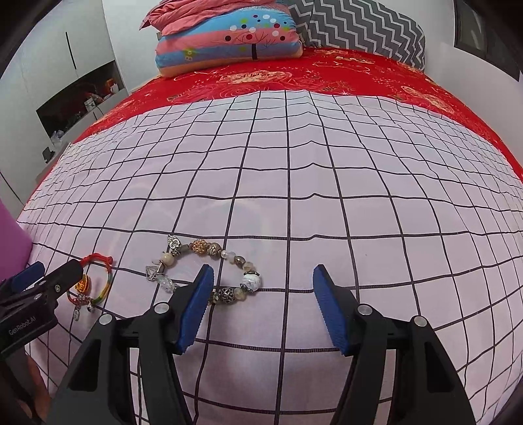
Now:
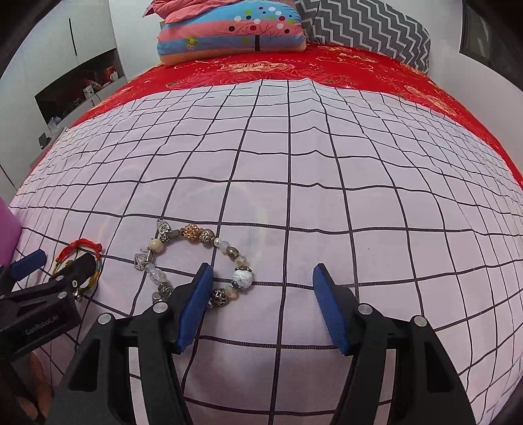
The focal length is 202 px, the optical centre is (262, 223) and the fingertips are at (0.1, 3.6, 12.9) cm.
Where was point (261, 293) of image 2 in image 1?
[266, 299]
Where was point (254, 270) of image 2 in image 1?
[261, 274]
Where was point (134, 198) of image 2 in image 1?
[143, 215]
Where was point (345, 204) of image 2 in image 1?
[343, 212]
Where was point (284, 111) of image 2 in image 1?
[283, 125]
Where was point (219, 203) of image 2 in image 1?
[225, 219]
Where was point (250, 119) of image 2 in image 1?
[250, 135]
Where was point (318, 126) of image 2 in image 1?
[315, 139]
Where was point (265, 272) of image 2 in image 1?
[270, 278]
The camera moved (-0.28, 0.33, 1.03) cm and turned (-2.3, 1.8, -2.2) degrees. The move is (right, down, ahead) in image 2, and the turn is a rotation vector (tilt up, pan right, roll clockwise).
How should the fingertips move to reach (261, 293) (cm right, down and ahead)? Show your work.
Same point in image 1: (266, 299)
Lens distortion: small
Without the rotation = (266, 299) rotated by (2.3, -1.8, 2.2) degrees = (257, 290)
Shift in x = 257 - 261 = -4 px, too small to triangulate
Depth by eye ≈ 10.5 cm
Right of the camera ≈ -0.1 cm
Down from the camera ≈ 3.9 cm
From the fingertips = (right, down, depth) - fingertips = (-0.1, 3.9, 10.5) - (0.1, 3.6, 12.9) = (-0.2, 0.3, -2.4) cm
Between the fingers? yes
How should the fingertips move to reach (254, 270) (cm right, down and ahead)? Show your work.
Same point in image 1: (261, 274)
Lens distortion: small
Without the rotation = (261, 274) rotated by (2.3, -1.8, 2.2) degrees = (253, 265)
Shift in y = 265 - 270 = -5 px, too small to triangulate
Depth by eye ≈ 11.3 cm
Right of the camera = (x - centre x) × depth / focal length = (254 - 262) × 11.3 / 202 = -0.4 cm
Down from the camera = (y - centre y) × depth / focal length = (270 - 223) × 11.3 / 202 = 2.6 cm
From the fingertips = (right, down, depth) - fingertips = (-0.4, 2.6, 11.3) - (0.1, 3.6, 12.9) = (-0.5, -1.0, -1.6) cm
Between the fingers? maybe
